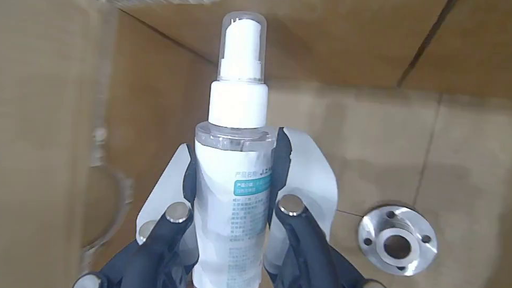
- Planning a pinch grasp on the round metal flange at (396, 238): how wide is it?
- 2.2 inches
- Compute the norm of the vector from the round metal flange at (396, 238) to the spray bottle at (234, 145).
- 6.5 inches
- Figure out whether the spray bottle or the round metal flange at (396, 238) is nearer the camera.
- The spray bottle
